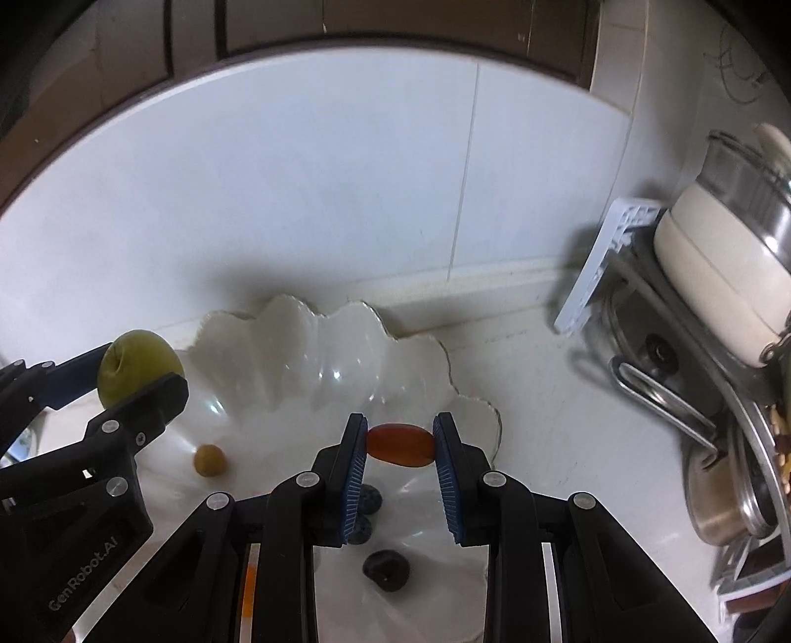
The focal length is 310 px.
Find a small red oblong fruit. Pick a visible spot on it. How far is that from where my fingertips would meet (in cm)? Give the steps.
Where the fingertips would meet: at (402, 424), depth ≈ 12.9 cm
Small red oblong fruit: at (405, 445), depth ≈ 11.1 cm
Forward = object depth - fingertip depth = 11.1 - 12.9 = -1.8 cm
Right of the fingertips ≈ 0.1 cm
Down from the fingertips ≈ 0.3 cm
Distance = √(forward² + right² + down²) = √((-1.8)² + 0.1² + 0.3²) = 1.8 cm
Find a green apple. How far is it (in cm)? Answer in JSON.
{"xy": [138, 358], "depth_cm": 9.3}
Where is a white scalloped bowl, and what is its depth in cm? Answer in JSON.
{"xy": [278, 383], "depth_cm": 23.6}
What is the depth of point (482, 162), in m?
0.198
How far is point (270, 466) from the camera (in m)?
0.206
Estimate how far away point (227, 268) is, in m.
0.204
